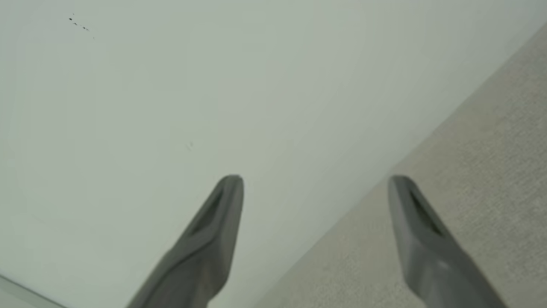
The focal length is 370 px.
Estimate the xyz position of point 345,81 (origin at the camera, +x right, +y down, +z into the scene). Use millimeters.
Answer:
(115, -116, 580)

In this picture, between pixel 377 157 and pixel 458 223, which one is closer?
pixel 458 223

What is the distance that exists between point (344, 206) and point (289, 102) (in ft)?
0.766

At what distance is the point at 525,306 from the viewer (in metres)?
0.189

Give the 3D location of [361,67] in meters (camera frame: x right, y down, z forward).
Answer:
(0.138, -0.136, 0.563)

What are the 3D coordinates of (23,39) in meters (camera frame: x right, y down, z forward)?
(-0.428, -0.196, 0.664)

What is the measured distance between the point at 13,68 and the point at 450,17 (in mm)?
749

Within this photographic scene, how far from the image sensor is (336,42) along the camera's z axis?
1.816 ft

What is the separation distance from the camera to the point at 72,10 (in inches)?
24.40

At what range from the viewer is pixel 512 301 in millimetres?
197

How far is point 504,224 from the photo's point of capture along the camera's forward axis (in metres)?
0.235

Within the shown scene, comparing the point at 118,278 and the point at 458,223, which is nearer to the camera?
the point at 458,223

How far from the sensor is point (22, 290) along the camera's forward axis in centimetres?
106.0

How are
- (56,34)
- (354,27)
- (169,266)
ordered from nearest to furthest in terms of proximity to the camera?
(169,266) < (354,27) < (56,34)

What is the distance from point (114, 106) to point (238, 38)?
278 millimetres

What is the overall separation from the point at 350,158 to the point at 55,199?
666mm

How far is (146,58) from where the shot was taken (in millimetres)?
638

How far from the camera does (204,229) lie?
0.290 ft

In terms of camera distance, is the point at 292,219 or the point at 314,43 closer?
the point at 314,43

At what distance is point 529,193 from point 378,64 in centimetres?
36.5

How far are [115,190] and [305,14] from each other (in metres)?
0.543

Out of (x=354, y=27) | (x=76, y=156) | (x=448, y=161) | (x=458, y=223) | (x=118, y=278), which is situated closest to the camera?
(x=458, y=223)

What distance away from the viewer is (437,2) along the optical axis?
1.623 ft
